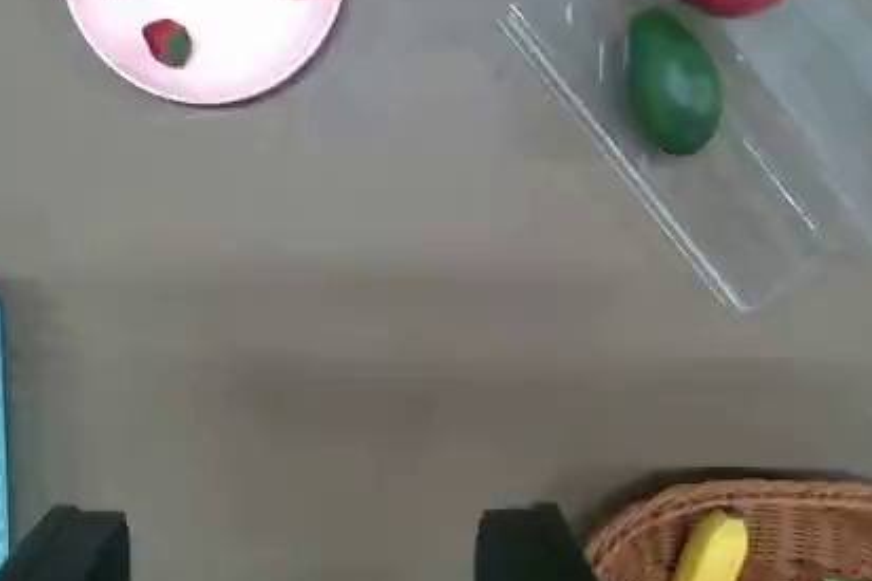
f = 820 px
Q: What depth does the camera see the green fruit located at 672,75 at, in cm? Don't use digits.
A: fifty-two centimetres
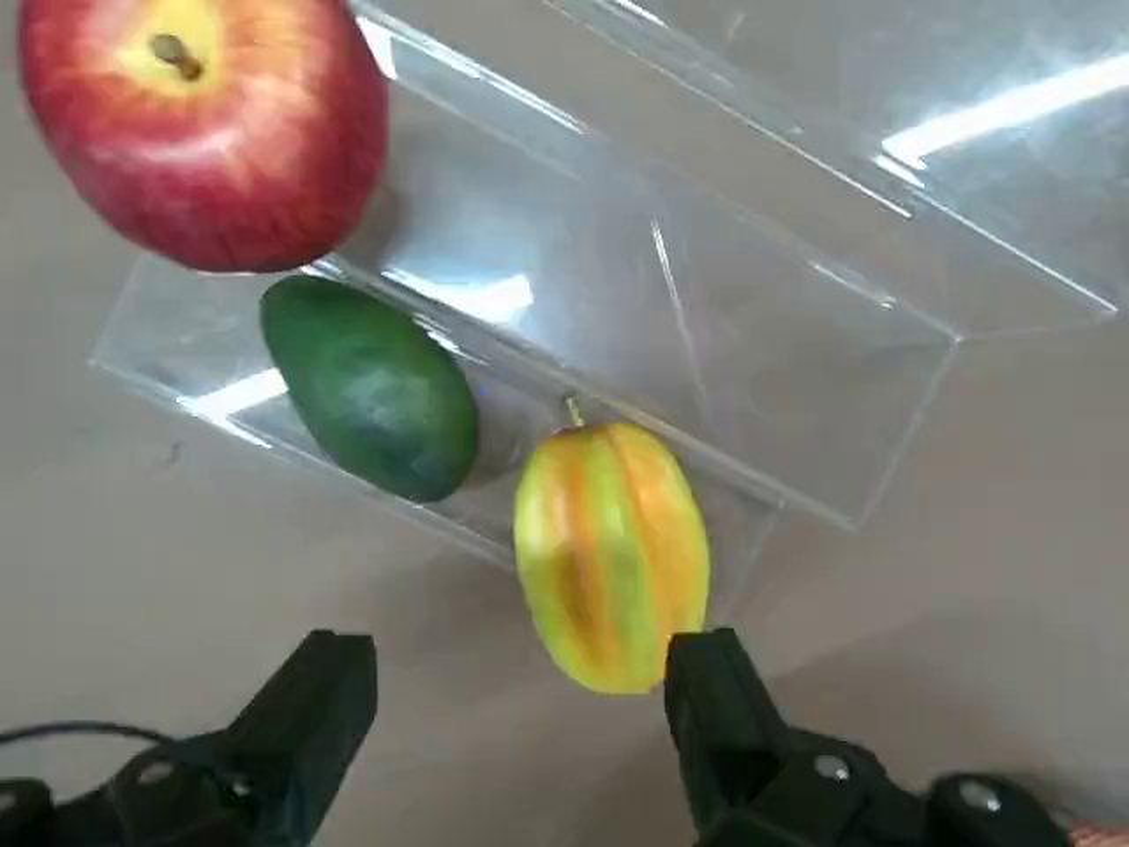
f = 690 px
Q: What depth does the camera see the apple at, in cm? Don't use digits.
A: fourteen centimetres
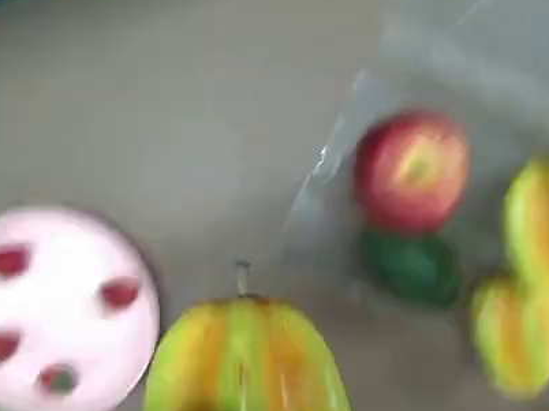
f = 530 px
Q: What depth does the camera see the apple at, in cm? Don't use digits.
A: thirty-two centimetres
